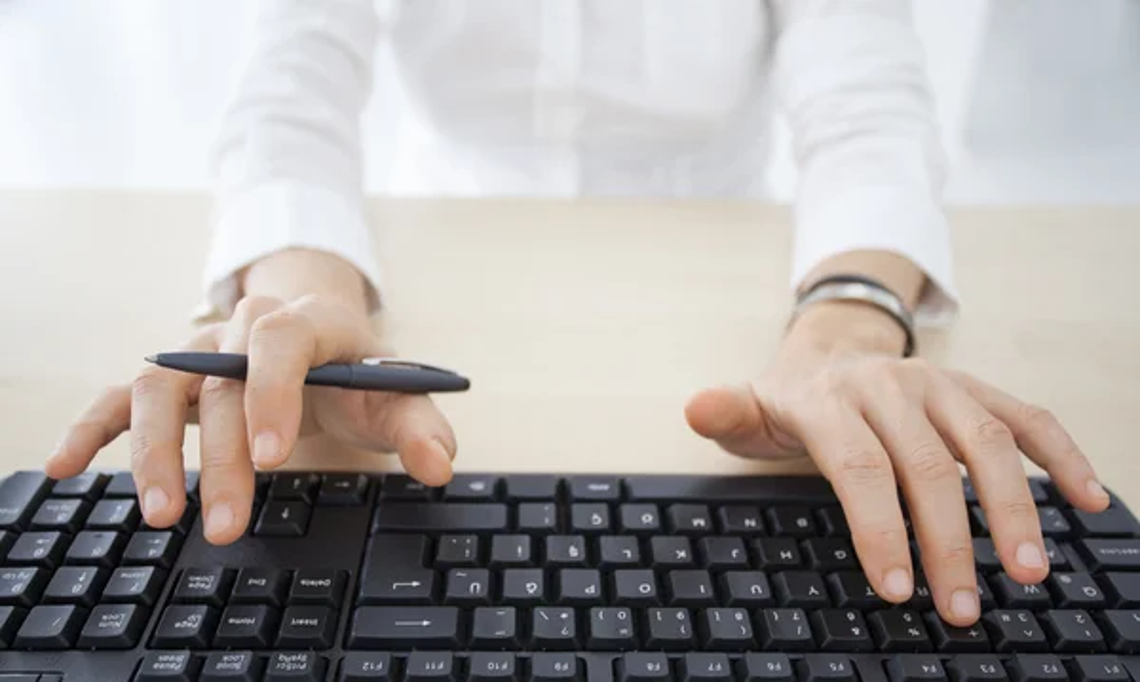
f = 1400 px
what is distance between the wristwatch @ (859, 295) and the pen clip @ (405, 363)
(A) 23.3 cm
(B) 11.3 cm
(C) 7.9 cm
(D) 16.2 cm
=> A
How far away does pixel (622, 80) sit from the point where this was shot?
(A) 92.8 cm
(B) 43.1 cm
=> A
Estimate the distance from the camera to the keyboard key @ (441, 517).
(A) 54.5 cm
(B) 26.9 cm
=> A
